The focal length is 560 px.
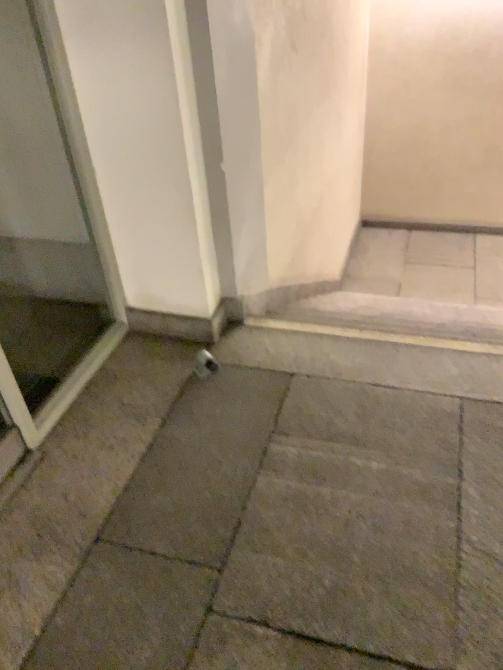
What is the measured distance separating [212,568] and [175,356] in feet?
3.00

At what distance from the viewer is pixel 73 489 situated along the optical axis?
166 cm

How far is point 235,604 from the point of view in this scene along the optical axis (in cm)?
134

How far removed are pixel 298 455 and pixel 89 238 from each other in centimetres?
113

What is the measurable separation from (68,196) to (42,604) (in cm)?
143

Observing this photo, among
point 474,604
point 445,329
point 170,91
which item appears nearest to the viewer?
point 474,604

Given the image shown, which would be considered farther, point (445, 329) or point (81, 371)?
point (445, 329)

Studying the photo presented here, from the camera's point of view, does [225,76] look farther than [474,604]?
Yes

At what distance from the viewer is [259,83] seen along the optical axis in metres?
2.30

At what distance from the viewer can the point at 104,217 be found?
2.00 m

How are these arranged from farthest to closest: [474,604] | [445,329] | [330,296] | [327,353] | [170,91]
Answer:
1. [330,296]
2. [445,329]
3. [327,353]
4. [170,91]
5. [474,604]

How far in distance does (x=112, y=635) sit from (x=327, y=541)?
1.85ft

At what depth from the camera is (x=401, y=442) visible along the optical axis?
1714mm

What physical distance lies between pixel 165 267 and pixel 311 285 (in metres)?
1.93

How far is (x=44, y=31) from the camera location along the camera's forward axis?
64.3 inches

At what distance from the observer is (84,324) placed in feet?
7.82

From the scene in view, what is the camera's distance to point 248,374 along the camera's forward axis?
204cm

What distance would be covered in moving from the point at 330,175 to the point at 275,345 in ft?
8.10

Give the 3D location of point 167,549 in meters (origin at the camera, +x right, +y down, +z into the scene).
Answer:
(-0.22, 0.58, 1.47)

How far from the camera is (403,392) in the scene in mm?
1893

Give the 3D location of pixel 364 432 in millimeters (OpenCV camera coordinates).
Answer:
(358, 327, 1765)

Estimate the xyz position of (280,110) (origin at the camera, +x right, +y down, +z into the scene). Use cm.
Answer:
(15, -110, 283)

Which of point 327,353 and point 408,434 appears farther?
point 327,353
